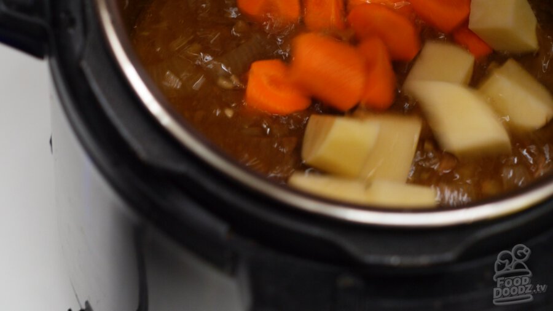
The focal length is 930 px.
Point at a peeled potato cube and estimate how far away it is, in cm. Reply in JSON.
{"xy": [461, 119], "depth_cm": 32.9}
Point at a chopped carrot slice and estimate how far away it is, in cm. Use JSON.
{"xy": [328, 70], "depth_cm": 33.0}
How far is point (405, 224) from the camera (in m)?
0.264
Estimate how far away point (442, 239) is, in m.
0.266
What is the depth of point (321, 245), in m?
0.266
